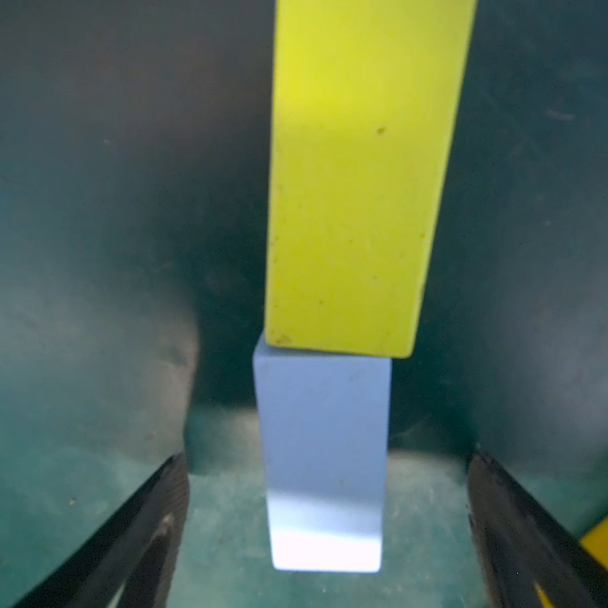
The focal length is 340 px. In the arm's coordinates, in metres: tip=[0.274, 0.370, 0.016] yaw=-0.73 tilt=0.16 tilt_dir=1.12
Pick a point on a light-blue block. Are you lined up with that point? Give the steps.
Light-blue block: pixel (324, 462)
Spot straight below the gripper: (321, 485)
Offset right in the picture ≈ 0.001 m
Offset up in the picture ≈ 0.018 m
Picture right, in the arm's axes = (cos(yaw), sin(yaw)) = (cos(-0.73), sin(-0.73)) = (0.745, -0.667)
Picture up, in the arm's axes = (-sin(yaw), cos(yaw)) = (0.667, 0.745)
Move = offset right × picture right + offset up × picture up = 0.001 × (0.745, -0.667) + 0.018 × (0.667, 0.745) = (0.013, 0.013) m
New position = tip + move = (0.274, 0.370) + (0.013, 0.013) = (0.287, 0.383) m
Distance to move = √(0.013² + 0.013²) = 0.018 m
Lined up (within 0.02 m)? 0.018 < 0.02, so yes
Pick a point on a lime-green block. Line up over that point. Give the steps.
Lime-green block: pixel (354, 183)
Spot straight below the gripper: (321, 485)
Offset right in the picture ≈ 0.006 m
Offset up in the picture ≈ 0.075 m
Picture right, in the arm's axes = (cos(yaw), sin(yaw)) = (cos(-0.73), sin(-0.73)) = (0.745, -0.667)
Picture up, in the arm's axes = (-sin(yaw), cos(yaw)) = (0.667, 0.745)
Move = offset right × picture right + offset up × picture up = 0.006 × (0.745, -0.667) + 0.075 × (0.667, 0.745) = (0.054, 0.052) m
New position = tip + move = (0.274, 0.370) + (0.054, 0.052) = (0.328, 0.422) m
Distance to move = √(0.054² + 0.052²) = 0.075 m
Lined up before moving (within 0.02 m)? 0.075 ≥ 0.02, so no
